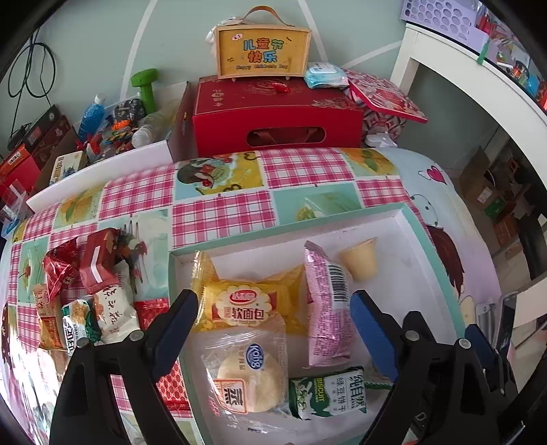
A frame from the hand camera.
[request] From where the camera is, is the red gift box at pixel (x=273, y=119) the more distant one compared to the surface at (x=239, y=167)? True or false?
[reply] True
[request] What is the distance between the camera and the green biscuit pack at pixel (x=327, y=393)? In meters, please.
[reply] The camera is 0.135 meters from the green biscuit pack at pixel (x=327, y=393).
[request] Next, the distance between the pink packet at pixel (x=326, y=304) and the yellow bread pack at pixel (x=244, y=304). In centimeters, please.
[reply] Around 6.3 centimeters, point to point.
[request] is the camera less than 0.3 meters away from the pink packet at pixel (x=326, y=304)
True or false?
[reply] True
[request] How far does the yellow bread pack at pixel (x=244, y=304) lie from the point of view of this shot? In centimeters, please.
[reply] Looks like 15.2 centimeters.
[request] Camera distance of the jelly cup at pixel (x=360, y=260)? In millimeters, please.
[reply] It's roughly 196 millimeters from the lens.
